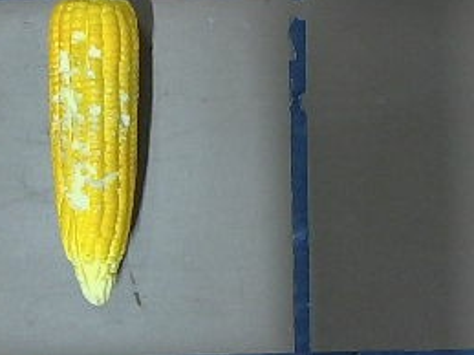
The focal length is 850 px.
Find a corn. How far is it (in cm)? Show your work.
Pixel: (94, 24)
Opposite edges: (52, 149), (136, 149)
Span in the image = 136 - 52 = 84 px
Real span ≈ 4.6 cm
Depth = focal length × real span / span in the image = 850 × 4.6 / 84 = 46.5 cm
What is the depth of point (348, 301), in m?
0.53
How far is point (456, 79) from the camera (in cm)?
50.2
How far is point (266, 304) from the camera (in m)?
0.53
